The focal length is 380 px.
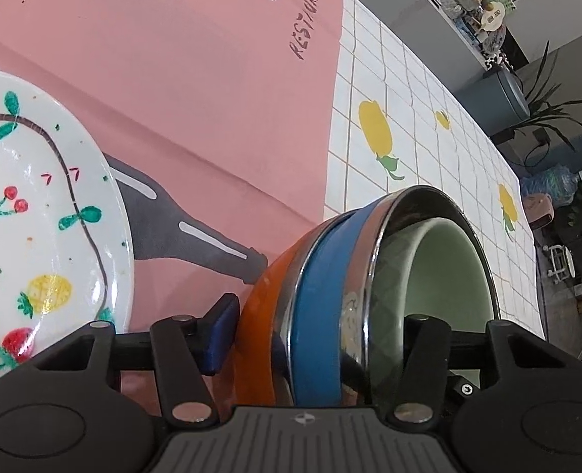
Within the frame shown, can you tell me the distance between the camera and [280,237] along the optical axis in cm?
21.7

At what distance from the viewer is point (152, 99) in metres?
0.185

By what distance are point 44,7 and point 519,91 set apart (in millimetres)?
1728

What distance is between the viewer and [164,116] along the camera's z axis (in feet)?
0.615

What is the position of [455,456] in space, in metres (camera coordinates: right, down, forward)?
(0.026, 0.036, 0.049)

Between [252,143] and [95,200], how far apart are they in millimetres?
116

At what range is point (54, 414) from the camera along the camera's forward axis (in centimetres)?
5.4

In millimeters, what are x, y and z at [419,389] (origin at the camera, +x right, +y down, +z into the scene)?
(25, 31, 68)

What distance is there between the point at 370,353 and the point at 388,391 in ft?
0.041

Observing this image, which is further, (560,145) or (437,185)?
(560,145)

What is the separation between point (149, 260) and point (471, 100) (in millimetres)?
1629

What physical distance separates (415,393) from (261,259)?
14.5cm

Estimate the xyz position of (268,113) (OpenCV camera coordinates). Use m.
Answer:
(-0.015, -0.082, 0.244)

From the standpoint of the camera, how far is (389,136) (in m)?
0.346

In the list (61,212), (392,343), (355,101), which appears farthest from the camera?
(355,101)

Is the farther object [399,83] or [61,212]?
[399,83]

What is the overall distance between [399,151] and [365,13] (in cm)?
22.0

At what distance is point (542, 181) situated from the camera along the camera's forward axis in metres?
2.097

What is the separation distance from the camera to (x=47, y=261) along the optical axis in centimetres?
11.5

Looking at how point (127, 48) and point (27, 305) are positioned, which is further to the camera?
point (127, 48)

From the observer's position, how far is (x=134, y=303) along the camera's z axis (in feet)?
0.506

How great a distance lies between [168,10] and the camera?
0.213m

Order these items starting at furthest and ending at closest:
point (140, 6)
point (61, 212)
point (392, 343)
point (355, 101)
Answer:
point (355, 101) > point (140, 6) > point (61, 212) > point (392, 343)
